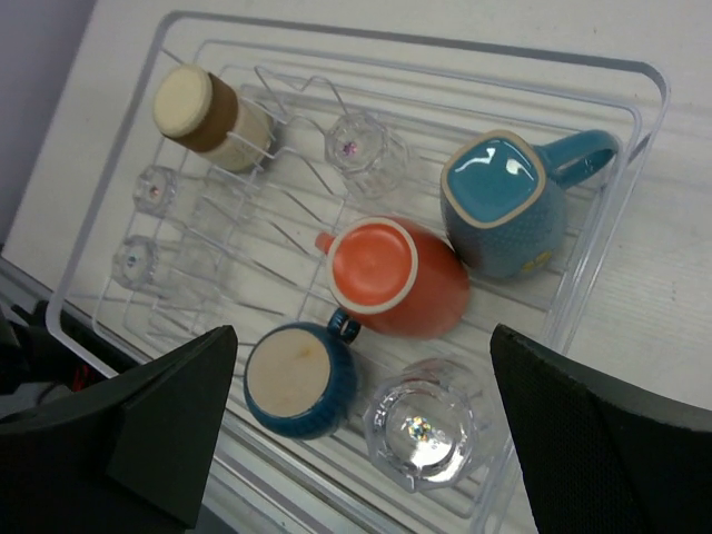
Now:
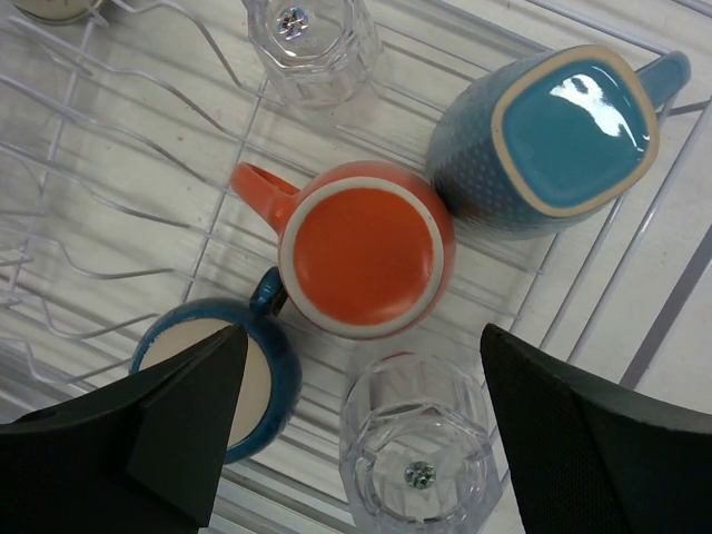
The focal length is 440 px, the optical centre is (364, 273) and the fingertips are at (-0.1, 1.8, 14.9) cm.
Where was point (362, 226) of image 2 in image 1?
[370, 245]
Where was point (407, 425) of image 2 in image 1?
[414, 391]
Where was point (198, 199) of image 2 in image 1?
[305, 270]
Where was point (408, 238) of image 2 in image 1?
[396, 249]
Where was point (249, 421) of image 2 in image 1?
[306, 400]
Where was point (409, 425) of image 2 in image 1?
[413, 389]
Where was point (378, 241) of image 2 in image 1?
[379, 253]
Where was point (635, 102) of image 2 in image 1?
[526, 155]
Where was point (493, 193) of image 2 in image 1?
[463, 229]
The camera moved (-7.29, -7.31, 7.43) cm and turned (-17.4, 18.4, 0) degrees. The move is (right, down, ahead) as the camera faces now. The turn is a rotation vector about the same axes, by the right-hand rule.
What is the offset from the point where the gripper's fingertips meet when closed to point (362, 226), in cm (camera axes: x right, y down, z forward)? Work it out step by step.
Match in image 1: (370, 245)
Lens distortion: small
With the camera's turn undone = (370, 245) rotated by (17.4, -18.4, 0) degrees = (218, 97)
Parallax in x = 218 - 362 = -144 px
Pixels from centre = 218 - 364 = -146 px
Depth = (focal length * move right - pixels from centre * move ahead) / parallax = (440 * (-7.29) - (-146) * 7.43) / (-144) = (-3207.6 - (-1084.78)) / (-144) = -2122.82 / (-144) = 14.7 cm
Right of the camera = (x - centre x) * depth / focal length = (362 - 364) * 14.7 / 440 = -0.1 cm
Down from the camera = (y - centre y) * depth / focal length = (226 - 273) * 14.7 / 440 = -1.6 cm
From the fingertips = (right, down, depth) - fingertips = (-0.1, -1.6, 14.7) - (-0.1, 1.8, 14.9) = (0.0, -3.4, -0.2) cm
Between the fingers? no
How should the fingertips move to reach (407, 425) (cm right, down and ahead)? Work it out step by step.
Match in image 1: (414, 391)
Lens distortion: small
With the camera's turn undone = (414, 391) rotated by (17.4, -18.4, 0) degrees = (271, 254)
Parallax in y = 254 - 425 = -171 px
Pixels from centre = 254 - 273 = -19 px
Depth = (focal length * move down - pixels from centre * move ahead) / parallax = (440 * (-7.31) - (-19) * 7.43) / (-171) = (-3216.4 - (-141.17)) / (-171) = -3075.23 / (-171) = 18.0 cm
Right of the camera = (x - centre x) * depth / focal length = (407 - 364) * 18.0 / 440 = 1.8 cm
Down from the camera = (y - centre y) * depth / focal length = (425 - 273) * 18.0 / 440 = 6.2 cm
From the fingertips = (right, down, depth) - fingertips = (1.8, 6.2, 18.0) - (-0.1, 1.8, 14.9) = (1.9, 4.4, 3.1) cm
Between the fingers? no
